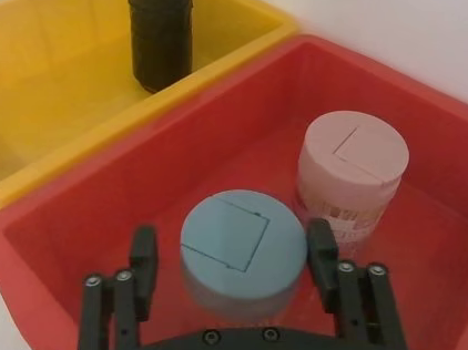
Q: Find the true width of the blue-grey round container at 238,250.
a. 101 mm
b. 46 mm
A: b
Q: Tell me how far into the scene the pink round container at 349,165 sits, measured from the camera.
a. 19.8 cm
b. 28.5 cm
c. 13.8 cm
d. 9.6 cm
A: a
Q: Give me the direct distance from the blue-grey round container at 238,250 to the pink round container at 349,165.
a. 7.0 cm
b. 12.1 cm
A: a
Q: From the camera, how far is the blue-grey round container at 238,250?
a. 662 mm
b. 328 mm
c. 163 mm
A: c
